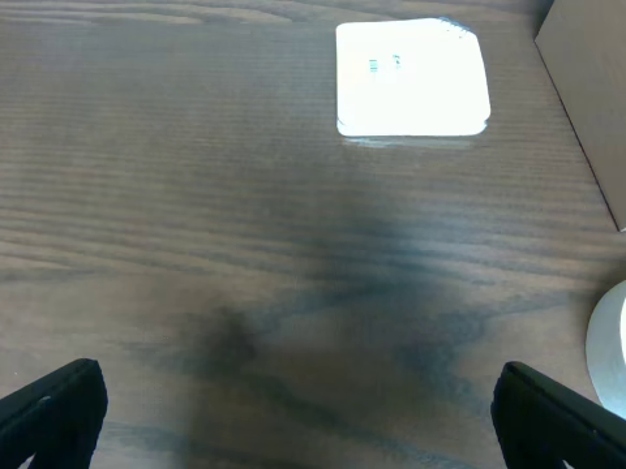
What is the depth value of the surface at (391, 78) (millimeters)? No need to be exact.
roughly 241 millimetres
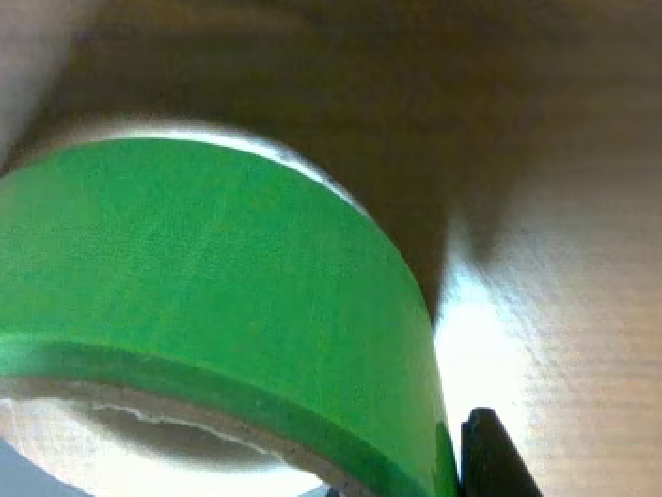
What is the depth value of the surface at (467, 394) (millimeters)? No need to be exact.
roughly 126 millimetres
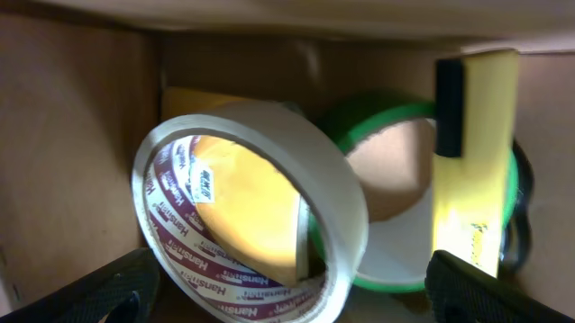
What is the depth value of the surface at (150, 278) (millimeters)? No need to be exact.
roughly 97 millimetres
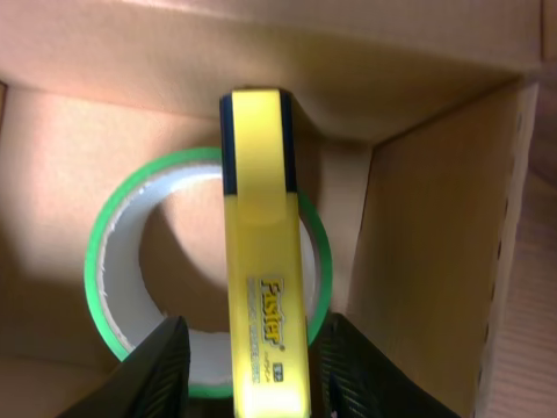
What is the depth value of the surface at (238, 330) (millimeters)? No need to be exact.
roughly 118 millimetres
